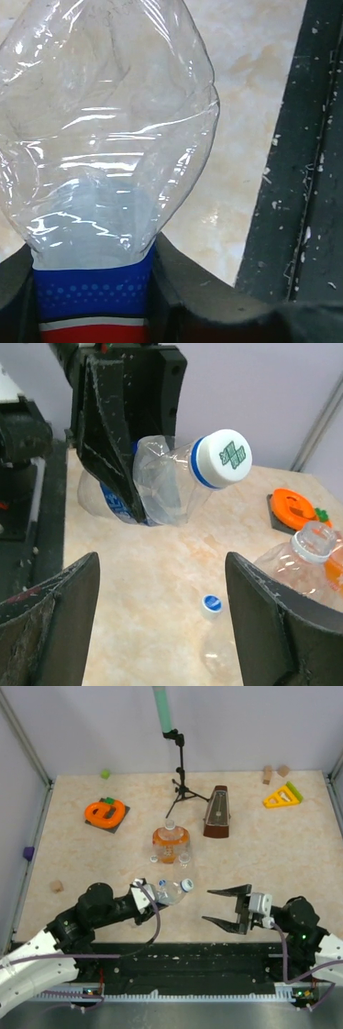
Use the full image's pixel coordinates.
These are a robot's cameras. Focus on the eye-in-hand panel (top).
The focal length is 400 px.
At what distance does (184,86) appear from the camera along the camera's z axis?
98 millimetres

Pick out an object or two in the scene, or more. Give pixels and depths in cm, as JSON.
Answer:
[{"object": "blue-labelled bottle", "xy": [98, 137], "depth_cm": 9.0}, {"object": "label", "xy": [94, 293], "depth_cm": 8.6}]

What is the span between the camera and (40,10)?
0.292 feet

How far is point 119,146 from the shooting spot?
0.091 metres

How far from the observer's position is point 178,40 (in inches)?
3.85

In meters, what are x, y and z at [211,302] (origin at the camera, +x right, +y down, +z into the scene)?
(0.007, 0.025, 0.076)

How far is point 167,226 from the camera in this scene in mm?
327

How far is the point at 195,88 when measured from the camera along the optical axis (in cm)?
10.0

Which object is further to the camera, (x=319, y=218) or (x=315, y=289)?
(x=319, y=218)

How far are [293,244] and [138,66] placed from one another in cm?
26.3

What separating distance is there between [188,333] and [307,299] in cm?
25.9

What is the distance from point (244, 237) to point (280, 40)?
20.3 cm

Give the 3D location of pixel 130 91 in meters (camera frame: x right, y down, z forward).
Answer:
(-0.010, -0.019, 0.093)

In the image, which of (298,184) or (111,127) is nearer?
(111,127)

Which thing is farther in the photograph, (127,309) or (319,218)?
(319,218)

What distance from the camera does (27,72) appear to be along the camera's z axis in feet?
0.286

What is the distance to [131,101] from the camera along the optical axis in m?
0.093

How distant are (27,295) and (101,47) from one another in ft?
0.188
